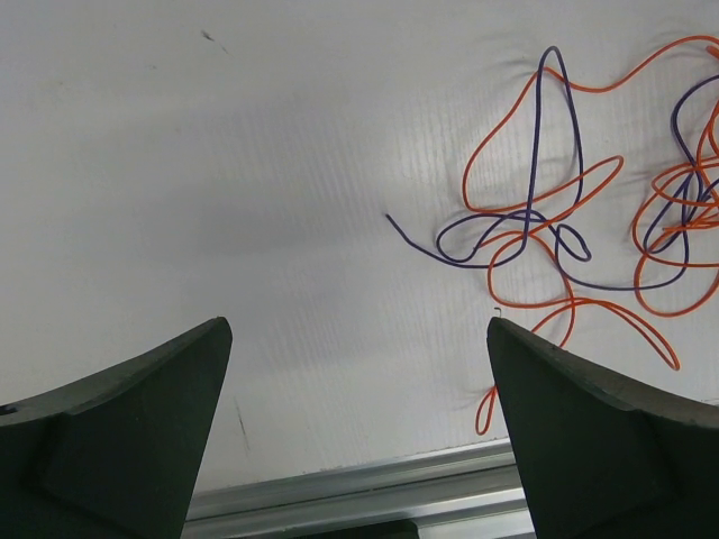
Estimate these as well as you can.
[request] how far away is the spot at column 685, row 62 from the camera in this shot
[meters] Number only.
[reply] 0.229
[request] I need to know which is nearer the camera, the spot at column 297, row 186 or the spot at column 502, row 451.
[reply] spot at column 297, row 186
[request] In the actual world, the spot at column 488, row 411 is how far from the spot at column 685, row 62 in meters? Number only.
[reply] 0.225
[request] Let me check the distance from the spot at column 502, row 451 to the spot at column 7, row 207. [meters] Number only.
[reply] 0.338
